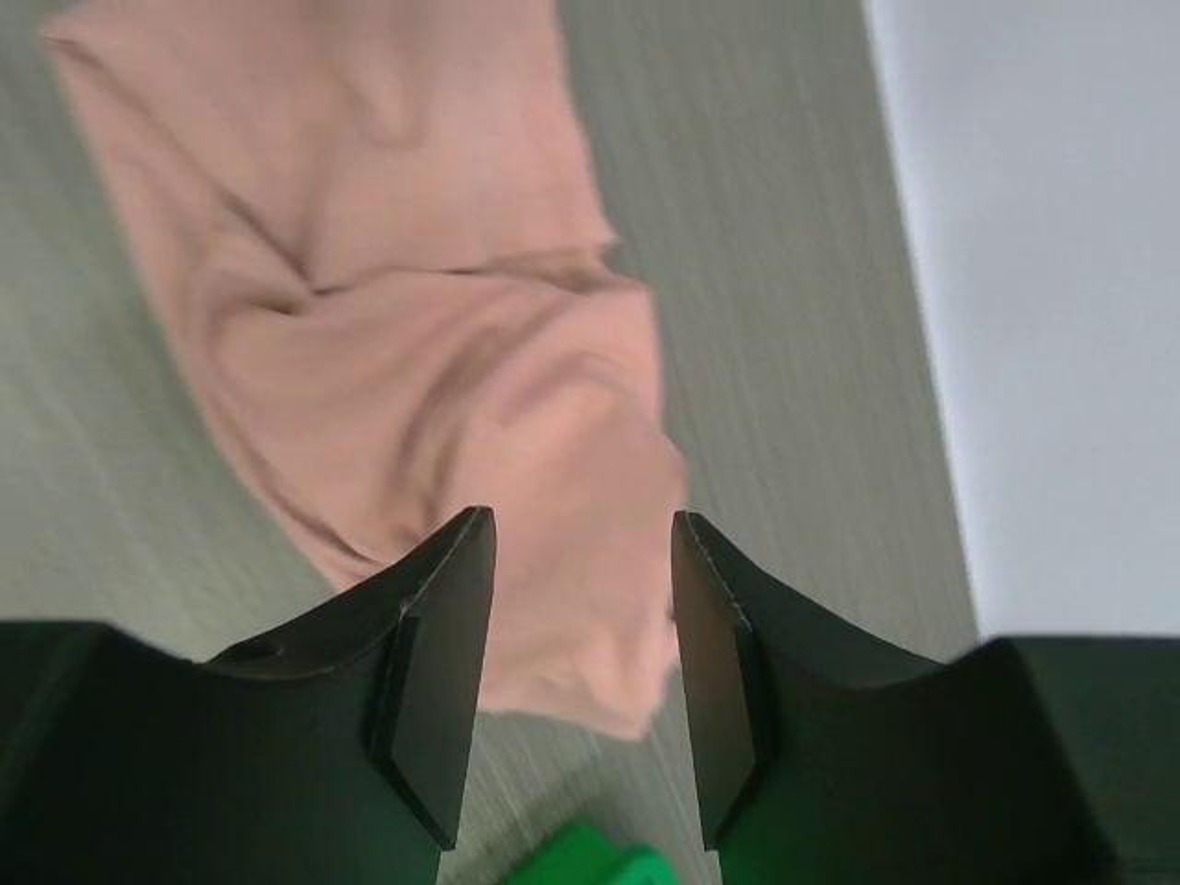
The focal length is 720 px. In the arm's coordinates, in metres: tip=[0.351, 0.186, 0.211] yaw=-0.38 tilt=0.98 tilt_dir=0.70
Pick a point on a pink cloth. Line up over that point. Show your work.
Pink cloth: pixel (351, 183)
Where the gripper would land: (351, 468)
Error right in the image ≈ 0.005 m
Error up in the image ≈ 0.113 m
Image right, in the arm's axes = (cos(yaw), sin(yaw)) = (cos(-0.38), sin(-0.38)) = (0.929, -0.371)
Image up, in the arm's axes = (-sin(yaw), cos(yaw)) = (0.371, 0.929)
Move = error right · image right + error up · image up = 0.005 · (0.929, -0.371) + 0.113 · (0.371, 0.929) = (0.047, 0.103) m
Goal = tip + move = (0.351, 0.186) + (0.047, 0.103) = (0.398, 0.289) m
Length of the move = √(0.047² + 0.103²) = 0.113 m
Lined up before the move (within 0.02 m)? 0.113 ≥ 0.02, so no
